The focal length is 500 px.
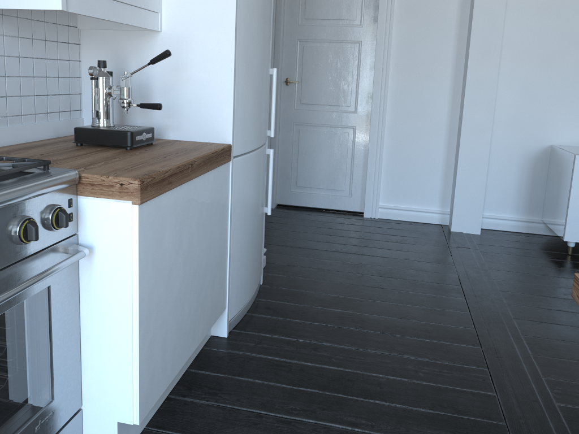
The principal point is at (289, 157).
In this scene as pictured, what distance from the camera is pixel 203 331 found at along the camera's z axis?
6.36 feet

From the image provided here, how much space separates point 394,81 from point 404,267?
1.63 meters

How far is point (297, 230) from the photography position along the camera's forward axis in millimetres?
3852

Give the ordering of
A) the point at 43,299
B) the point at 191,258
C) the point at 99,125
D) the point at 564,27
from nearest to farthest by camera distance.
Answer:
the point at 43,299, the point at 191,258, the point at 99,125, the point at 564,27

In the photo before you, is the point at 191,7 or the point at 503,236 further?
the point at 503,236

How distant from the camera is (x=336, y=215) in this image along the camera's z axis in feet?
14.1

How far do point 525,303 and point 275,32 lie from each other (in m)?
2.77

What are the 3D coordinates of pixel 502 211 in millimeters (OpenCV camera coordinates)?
(1749, 442, 4080)

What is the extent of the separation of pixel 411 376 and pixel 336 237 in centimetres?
175

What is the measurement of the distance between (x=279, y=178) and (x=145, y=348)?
307 centimetres

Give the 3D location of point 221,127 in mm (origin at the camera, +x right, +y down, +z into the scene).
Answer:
(-284, -125, 2092)

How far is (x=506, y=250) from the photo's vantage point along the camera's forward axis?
3.60 meters

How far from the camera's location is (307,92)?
4.32 meters

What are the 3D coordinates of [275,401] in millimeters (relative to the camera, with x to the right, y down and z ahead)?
(-52, 886, 1808)

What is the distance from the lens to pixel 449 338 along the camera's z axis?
2.32 m

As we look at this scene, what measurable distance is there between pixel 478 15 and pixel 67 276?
339 centimetres

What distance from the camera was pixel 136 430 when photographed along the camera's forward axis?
1.59 meters

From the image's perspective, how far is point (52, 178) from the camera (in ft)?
4.12

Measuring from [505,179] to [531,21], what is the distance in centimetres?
125

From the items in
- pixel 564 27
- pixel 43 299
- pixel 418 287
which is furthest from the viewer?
pixel 564 27

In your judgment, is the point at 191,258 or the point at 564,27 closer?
the point at 191,258

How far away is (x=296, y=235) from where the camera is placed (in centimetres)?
373

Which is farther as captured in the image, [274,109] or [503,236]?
[503,236]
